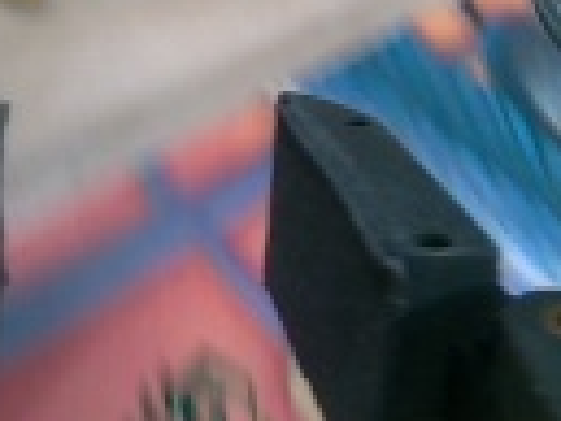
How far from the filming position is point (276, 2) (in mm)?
290

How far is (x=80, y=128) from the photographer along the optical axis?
0.235 meters

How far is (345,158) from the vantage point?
82 millimetres

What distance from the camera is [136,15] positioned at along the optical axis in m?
0.264

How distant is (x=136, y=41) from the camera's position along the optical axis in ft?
0.848

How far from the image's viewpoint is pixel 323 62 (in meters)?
0.285

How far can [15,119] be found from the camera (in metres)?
0.228
